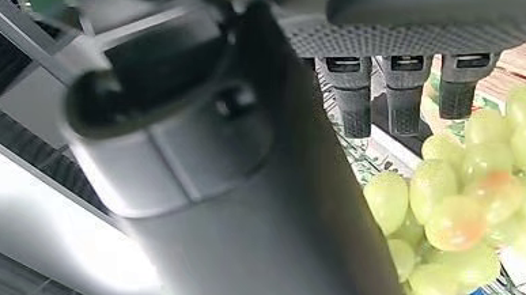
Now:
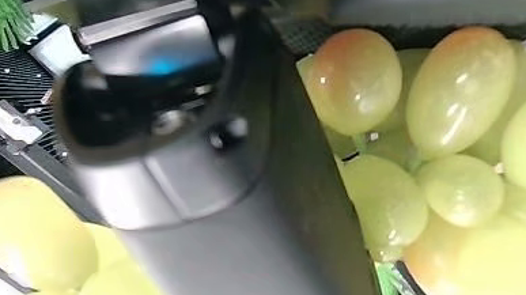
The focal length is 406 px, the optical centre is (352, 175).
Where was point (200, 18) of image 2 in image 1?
moved
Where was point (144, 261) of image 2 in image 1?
on the gripper
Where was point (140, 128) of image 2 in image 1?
on the gripper
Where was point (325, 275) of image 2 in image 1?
on the gripper
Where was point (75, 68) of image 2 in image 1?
on the gripper
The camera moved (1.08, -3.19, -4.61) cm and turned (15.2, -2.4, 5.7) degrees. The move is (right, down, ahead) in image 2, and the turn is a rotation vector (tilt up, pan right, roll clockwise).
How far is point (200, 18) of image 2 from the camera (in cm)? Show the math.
In image 1: it moved, so can't triangulate
Depth ≈ 5.4 cm
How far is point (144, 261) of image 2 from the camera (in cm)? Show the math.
In image 1: it moves with the camera, so can't triangulate
Depth ≈ 6.1 cm
